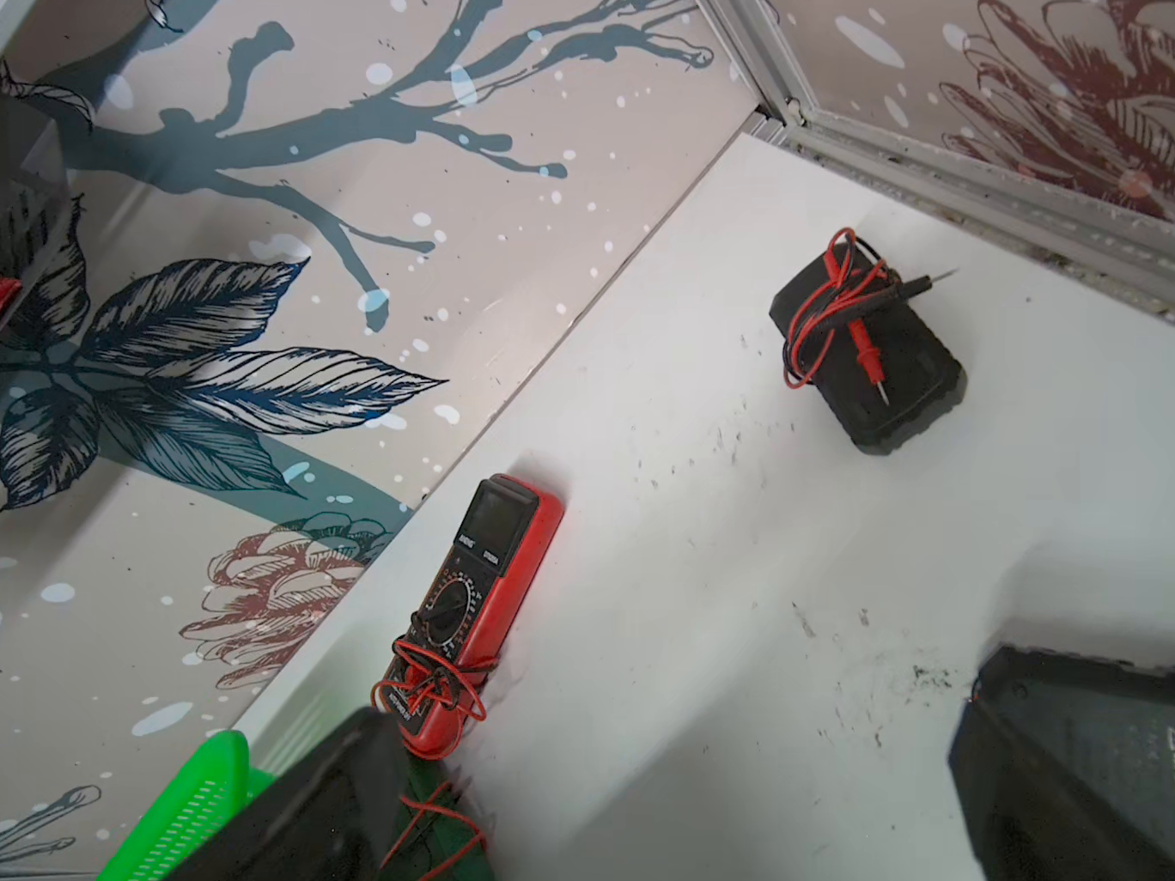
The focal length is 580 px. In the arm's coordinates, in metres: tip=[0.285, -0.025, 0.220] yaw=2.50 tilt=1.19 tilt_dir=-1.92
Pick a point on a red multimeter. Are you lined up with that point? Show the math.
Red multimeter: at (469, 600)
Spot straight below the gripper: (975, 809)
Error right in the picture ≈ -0.318 m
Error up in the picture ≈ 0.130 m
Picture right, in the arm's axes = (cos(yaw), sin(yaw)) = (cos(2.50), sin(2.50)) = (-0.801, 0.598)
Picture up, in the arm's axes = (-sin(yaw), cos(yaw)) = (-0.598, -0.801)
Move = error right * picture right + error up * picture up = -0.318 * (-0.801, 0.598) + 0.130 * (-0.598, -0.801) = (0.177, -0.294) m
Goal = tip + move = (0.285, -0.025) + (0.177, -0.294) = (0.462, -0.319) m
Distance to move = sqrt(0.177^2 + (-0.294)^2) = 0.343 m
Lined up (within 0.02 m)? 0.343 >= 0.02, so no
